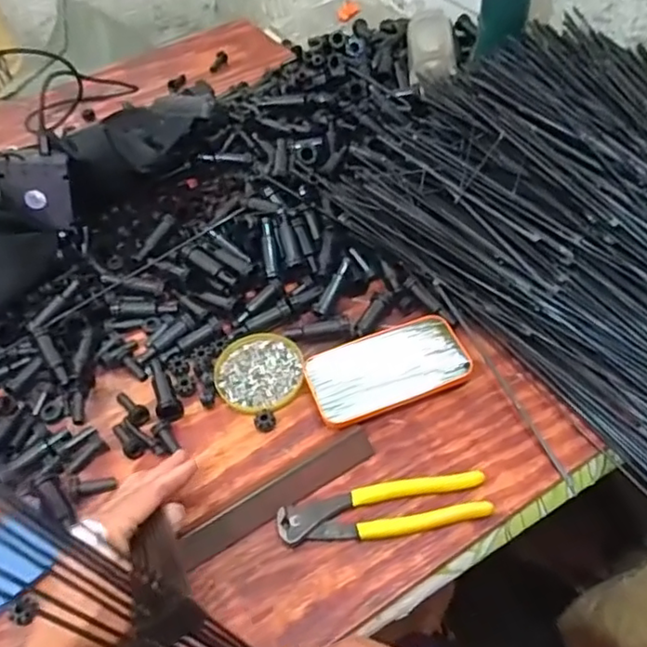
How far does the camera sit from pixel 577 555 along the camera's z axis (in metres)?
1.123

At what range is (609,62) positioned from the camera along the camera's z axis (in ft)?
2.225

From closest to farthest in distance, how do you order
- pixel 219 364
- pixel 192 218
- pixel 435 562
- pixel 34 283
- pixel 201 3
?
pixel 435 562 < pixel 219 364 < pixel 34 283 < pixel 192 218 < pixel 201 3

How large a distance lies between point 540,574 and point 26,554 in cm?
97.6

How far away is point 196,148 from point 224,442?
1.433 ft

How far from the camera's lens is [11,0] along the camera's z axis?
1578 millimetres

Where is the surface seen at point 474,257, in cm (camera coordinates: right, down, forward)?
(15.2, -6.6, 61.7)

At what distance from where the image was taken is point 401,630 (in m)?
1.066

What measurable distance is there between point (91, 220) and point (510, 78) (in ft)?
1.667

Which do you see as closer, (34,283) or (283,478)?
(283,478)

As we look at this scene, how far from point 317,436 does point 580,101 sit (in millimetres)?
450

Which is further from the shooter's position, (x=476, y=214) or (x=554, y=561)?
(x=554, y=561)

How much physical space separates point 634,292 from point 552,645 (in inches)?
33.17

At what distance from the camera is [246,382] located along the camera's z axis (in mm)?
581

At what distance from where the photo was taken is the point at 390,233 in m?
0.650

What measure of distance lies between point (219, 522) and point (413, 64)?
64.7 centimetres

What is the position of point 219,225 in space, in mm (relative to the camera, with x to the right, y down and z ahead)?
(-113, -107, 671)

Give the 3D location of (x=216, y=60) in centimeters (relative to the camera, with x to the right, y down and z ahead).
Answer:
(-17.2, -42.0, 98.2)

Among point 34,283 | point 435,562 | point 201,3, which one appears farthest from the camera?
point 201,3

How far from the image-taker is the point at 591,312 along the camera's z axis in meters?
0.579

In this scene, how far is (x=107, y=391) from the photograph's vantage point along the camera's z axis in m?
0.591

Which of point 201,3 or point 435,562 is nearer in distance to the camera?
point 435,562

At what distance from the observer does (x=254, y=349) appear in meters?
0.605
